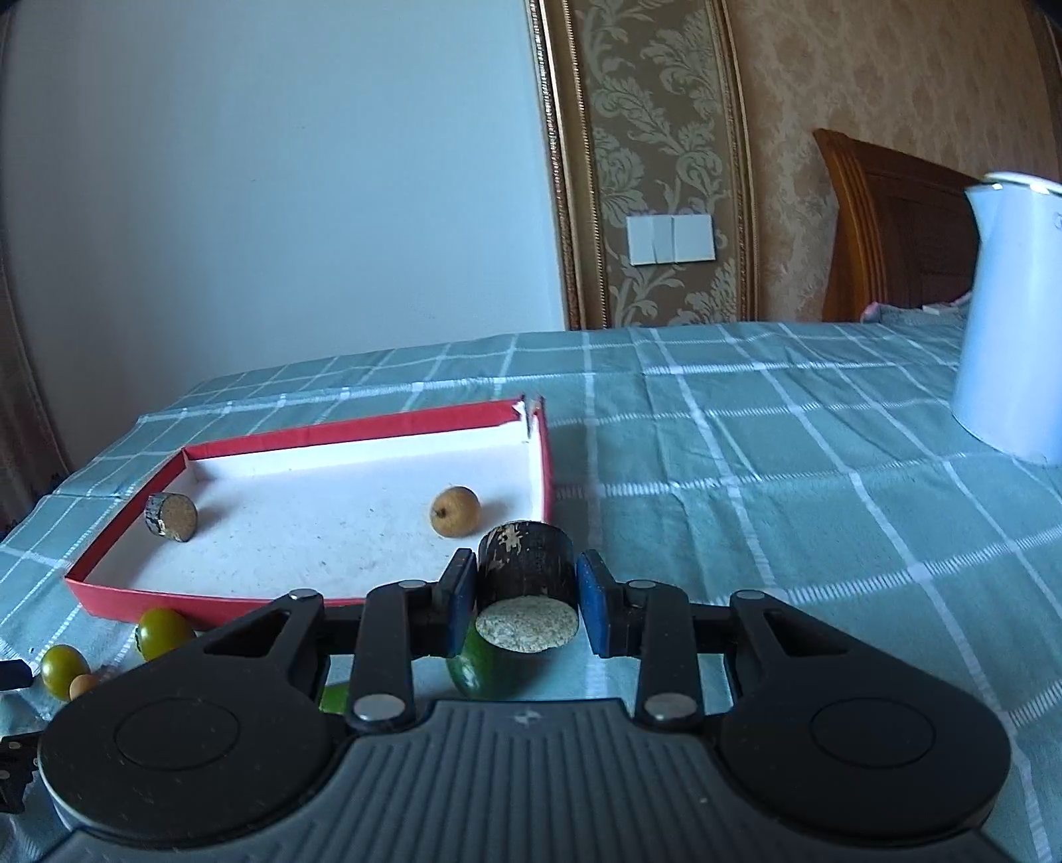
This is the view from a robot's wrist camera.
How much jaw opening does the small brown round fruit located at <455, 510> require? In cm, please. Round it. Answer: 3 cm wide.
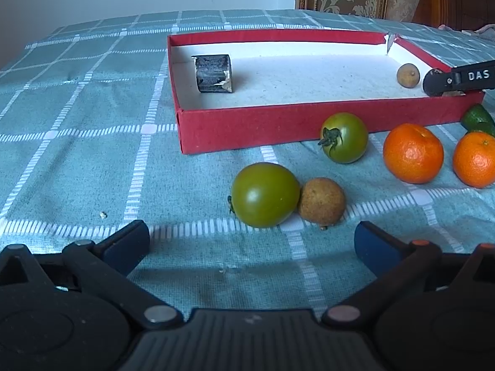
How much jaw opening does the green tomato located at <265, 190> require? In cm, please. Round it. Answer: 3 cm wide.
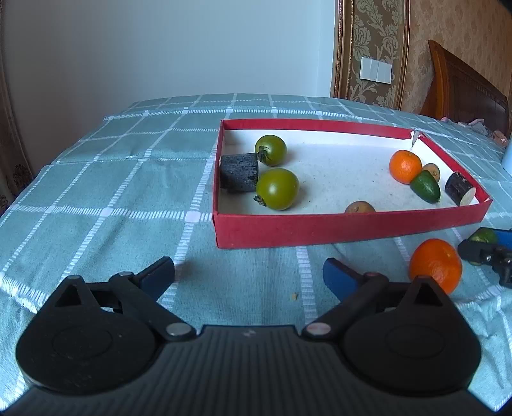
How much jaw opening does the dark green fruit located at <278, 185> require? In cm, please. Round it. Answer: 3 cm wide.
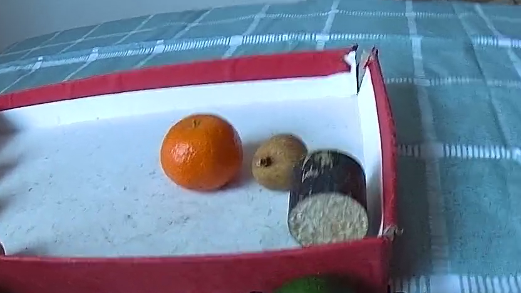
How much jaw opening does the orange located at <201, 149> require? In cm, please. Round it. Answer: 4 cm wide.
